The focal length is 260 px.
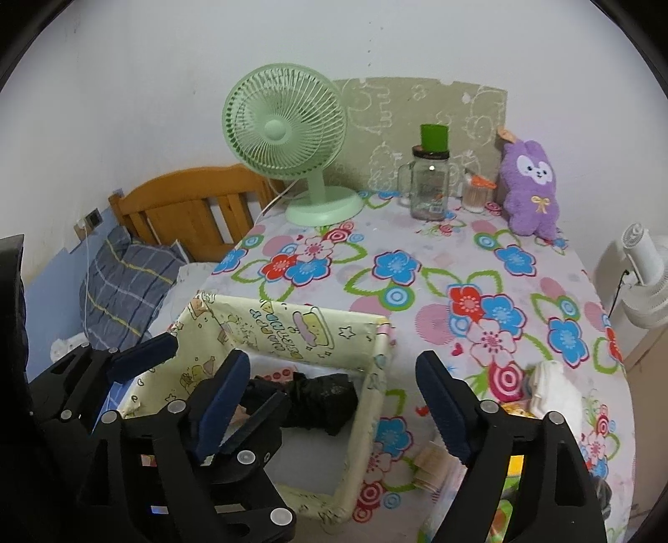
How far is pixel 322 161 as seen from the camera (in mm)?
399

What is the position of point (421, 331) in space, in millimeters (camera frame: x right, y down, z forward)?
(108, 53, 292)

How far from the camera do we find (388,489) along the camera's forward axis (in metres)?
0.170

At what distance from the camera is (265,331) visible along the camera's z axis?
9.43 inches

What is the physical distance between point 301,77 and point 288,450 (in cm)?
46.7

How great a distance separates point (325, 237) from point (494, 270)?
0.987 feet

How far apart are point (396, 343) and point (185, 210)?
83.9cm

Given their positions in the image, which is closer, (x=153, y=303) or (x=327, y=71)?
(x=327, y=71)

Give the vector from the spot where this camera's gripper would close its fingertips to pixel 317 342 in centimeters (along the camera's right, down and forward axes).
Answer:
(-1.4, 1.4, 9.8)

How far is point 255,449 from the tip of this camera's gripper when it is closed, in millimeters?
62

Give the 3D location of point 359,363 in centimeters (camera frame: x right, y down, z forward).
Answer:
(2.6, 7.2, 23.3)

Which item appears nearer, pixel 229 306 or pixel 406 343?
pixel 229 306

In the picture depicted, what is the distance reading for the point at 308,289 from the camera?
0.373 m

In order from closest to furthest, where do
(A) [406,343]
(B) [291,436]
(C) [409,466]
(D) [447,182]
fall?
(C) [409,466] → (B) [291,436] → (A) [406,343] → (D) [447,182]

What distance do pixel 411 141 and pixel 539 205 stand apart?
309 mm

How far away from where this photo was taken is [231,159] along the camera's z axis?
0.632 metres

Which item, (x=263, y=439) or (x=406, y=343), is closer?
(x=263, y=439)

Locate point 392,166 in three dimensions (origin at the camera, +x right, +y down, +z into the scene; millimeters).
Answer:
(142, -283, 550)

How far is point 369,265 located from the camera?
0.394m

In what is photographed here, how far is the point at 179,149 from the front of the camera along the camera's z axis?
0.638m

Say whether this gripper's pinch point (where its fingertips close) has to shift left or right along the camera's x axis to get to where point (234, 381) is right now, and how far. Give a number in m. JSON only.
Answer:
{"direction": "left", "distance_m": 0.041}

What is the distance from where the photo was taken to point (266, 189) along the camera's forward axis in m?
0.636

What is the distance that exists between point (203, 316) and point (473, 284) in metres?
0.351

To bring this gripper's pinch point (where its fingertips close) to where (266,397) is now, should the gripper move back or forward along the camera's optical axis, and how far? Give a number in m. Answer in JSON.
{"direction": "forward", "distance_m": 0.077}

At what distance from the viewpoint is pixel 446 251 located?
0.394 m

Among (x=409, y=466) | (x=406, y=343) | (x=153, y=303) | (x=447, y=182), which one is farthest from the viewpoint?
(x=153, y=303)

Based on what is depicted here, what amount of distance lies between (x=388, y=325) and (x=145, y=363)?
17.3 centimetres
